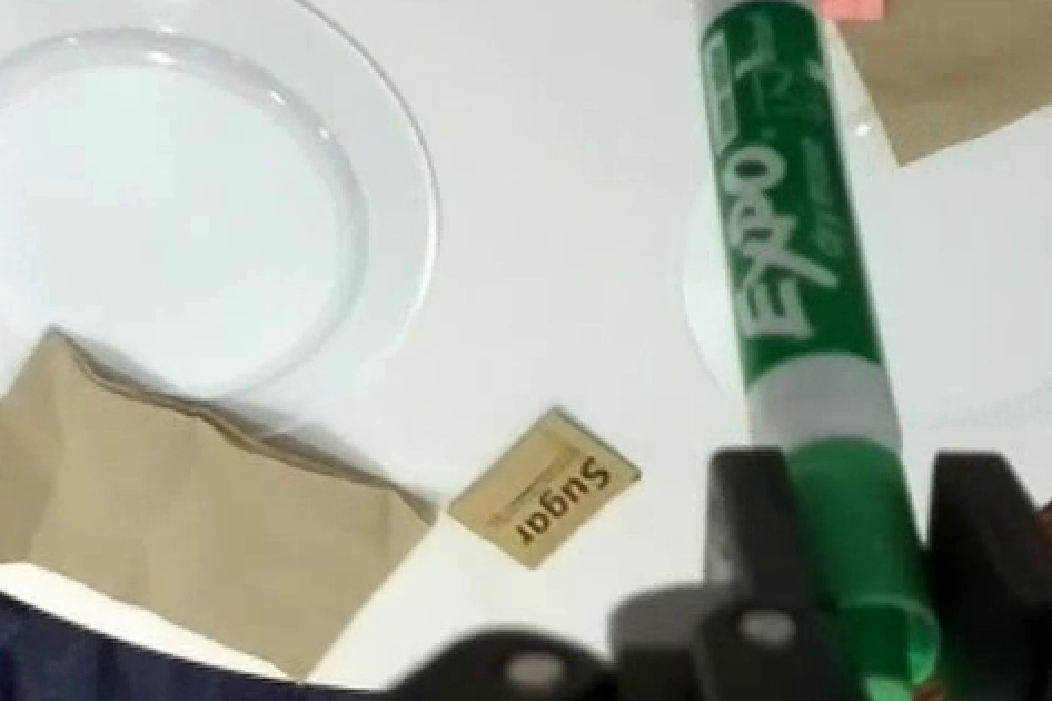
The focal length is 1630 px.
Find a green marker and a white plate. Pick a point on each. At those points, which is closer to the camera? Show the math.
Green marker: at (808, 346), depth ≈ 18.6 cm
White plate: at (136, 139), depth ≈ 51.6 cm
Compare the depths: 18.6 < 51.6
Closer to the camera: green marker
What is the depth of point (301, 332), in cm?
56.5
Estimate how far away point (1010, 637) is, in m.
0.137
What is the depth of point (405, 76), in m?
0.517
